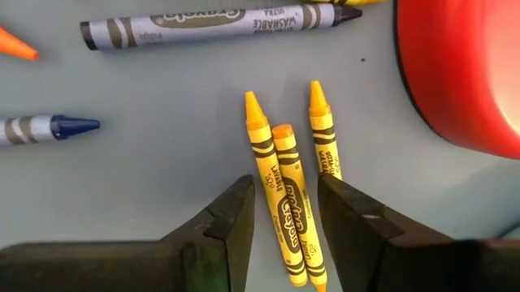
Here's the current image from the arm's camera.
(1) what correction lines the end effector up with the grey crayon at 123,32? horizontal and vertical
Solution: Left 50 mm; up 59 mm.
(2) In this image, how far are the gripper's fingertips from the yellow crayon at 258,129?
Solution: 30 mm.
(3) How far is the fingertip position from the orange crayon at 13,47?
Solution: 98 mm.
